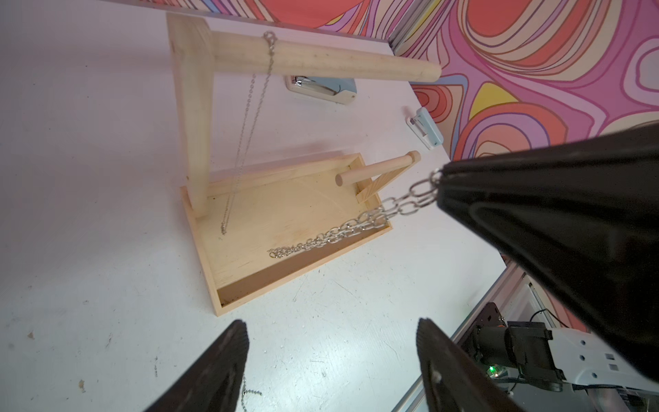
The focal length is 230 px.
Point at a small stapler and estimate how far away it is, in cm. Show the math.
Pixel: (330, 89)
Opposite edges: (288, 88), (356, 91)
Apparent span = sqrt((356 - 288)^2 + (91 - 88)^2) = 68 px
Real span: about 14.6 cm
Depth = focal length * real span / apparent span = 230 * 14.6 / 68 = 49.4 cm
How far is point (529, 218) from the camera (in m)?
0.075
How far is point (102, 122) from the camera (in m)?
0.294
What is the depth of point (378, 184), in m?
0.394
